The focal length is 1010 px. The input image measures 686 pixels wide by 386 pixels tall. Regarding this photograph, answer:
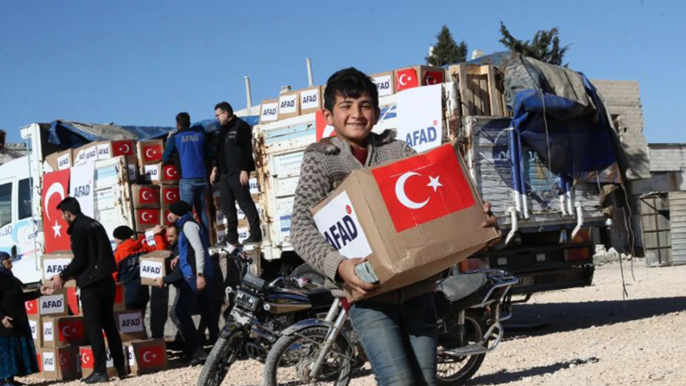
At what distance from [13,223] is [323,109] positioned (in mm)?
12786

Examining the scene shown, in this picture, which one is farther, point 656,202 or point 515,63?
point 656,202

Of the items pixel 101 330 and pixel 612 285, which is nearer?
pixel 101 330

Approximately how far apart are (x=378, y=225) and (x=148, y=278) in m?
8.20

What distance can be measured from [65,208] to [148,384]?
203 cm

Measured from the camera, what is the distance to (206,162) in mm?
13289

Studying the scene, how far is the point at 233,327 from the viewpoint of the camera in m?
7.81

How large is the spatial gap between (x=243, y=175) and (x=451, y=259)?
8.47m

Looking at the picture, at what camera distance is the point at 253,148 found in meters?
12.2

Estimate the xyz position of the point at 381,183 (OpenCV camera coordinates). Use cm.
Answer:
(14, -4, 371)

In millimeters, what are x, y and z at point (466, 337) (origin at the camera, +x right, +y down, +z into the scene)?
(1026, 1203, 8375)

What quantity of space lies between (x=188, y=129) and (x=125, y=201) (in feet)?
4.33

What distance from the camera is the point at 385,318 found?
3752 millimetres

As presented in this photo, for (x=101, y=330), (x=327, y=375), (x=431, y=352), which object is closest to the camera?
(x=431, y=352)

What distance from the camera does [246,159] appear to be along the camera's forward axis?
12.2m

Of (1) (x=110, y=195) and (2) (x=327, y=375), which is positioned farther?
(1) (x=110, y=195)

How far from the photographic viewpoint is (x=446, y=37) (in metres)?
51.4

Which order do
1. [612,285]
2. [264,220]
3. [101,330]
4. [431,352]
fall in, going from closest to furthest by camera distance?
[431,352]
[101,330]
[264,220]
[612,285]

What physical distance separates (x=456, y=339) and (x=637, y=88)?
291 inches

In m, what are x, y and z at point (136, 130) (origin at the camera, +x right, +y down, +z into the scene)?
(-3.62, -1.10, 17.62)

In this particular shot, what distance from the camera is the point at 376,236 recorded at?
12.0ft

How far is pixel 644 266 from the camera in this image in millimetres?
27547

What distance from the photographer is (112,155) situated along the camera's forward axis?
45.5 ft
